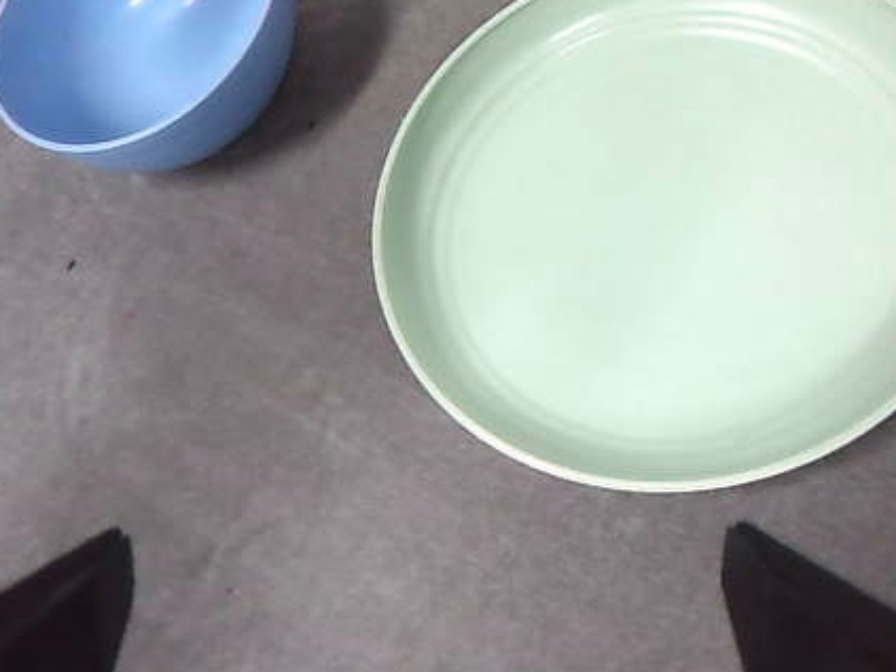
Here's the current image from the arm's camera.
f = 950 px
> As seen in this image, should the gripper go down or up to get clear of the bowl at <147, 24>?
down
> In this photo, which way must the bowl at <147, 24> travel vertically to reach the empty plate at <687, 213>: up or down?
down
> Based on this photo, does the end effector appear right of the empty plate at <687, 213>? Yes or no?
No
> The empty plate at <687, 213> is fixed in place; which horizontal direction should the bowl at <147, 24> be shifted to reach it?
right
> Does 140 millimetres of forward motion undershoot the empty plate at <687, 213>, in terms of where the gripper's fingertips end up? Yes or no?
Yes
